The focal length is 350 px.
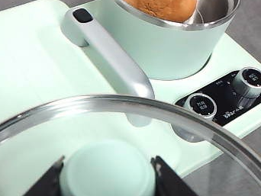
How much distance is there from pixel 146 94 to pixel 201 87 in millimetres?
121

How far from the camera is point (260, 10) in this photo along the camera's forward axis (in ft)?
2.043

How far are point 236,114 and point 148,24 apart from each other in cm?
14.2

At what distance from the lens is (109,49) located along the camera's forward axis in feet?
1.080

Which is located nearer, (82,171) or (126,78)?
(82,171)

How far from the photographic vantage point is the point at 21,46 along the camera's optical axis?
0.358 meters

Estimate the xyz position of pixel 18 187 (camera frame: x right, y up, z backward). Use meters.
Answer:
(-0.055, -0.044, -0.169)

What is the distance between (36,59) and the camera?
1.149 feet

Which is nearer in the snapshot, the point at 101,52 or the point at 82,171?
the point at 82,171

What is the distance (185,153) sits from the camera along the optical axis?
0.621 feet

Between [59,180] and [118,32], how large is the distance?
0.286 meters

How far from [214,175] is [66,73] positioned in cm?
20.7

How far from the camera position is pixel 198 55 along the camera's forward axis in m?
0.389

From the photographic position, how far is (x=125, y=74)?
31.5cm

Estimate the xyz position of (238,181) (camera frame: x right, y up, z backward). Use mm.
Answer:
(52, -40, -173)

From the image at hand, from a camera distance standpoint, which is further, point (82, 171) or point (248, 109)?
point (248, 109)

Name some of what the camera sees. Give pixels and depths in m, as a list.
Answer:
- flat griddle cover (10, 61): 0.343 m

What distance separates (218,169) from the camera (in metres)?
0.179
